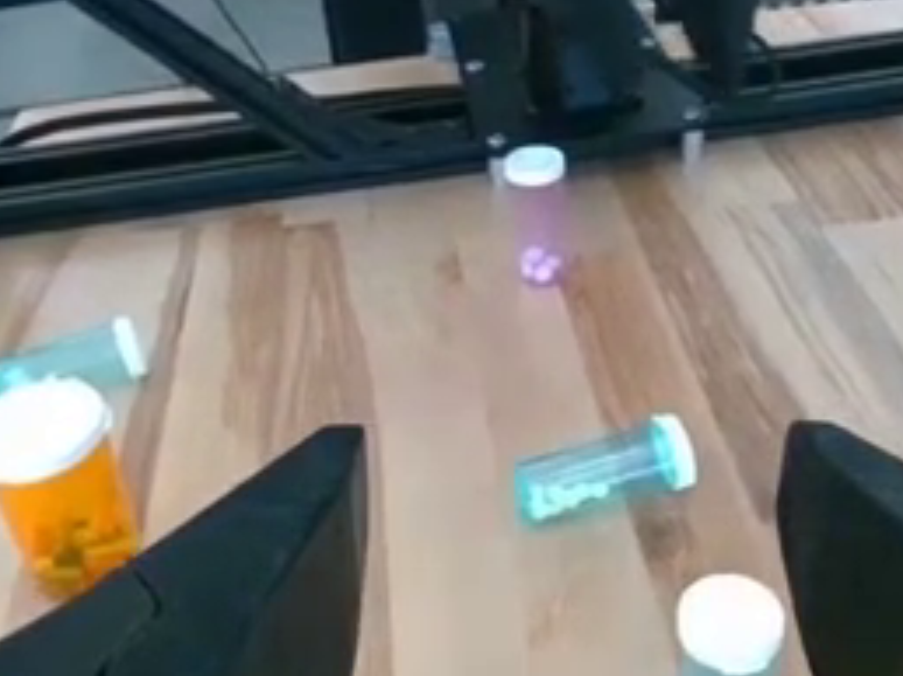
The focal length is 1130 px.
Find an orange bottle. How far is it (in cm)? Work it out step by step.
Pixel: (43, 432)
Endpoints: (0, 515), (114, 453)
Apparent size = sqrt((114 - 0)^2 + (515 - 453)^2) = 130 px
Real size ≈ 4.1 cm
Distance from the camera = focal length * real size / apparent size = 1130 * 4.1 / 130 = 35.6 cm
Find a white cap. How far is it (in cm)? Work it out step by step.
Pixel: (726, 607)
Endpoints: (731, 576), (731, 674)
Apparent size = 674 - 576 = 98 px
Real size ≈ 2.5 cm
Distance from the camera = focal length * real size / apparent size = 1130 * 2.5 / 98 = 28.8 cm
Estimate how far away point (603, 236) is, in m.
0.567
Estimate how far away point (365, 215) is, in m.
0.611
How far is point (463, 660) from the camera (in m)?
0.361
